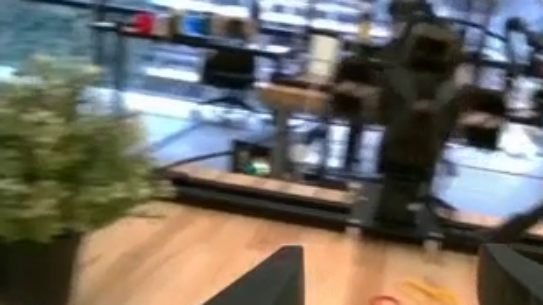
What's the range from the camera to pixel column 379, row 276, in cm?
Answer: 65.7 cm
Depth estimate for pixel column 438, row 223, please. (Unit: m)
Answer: 0.778 m
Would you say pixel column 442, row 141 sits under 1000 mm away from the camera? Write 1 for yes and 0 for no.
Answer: 1
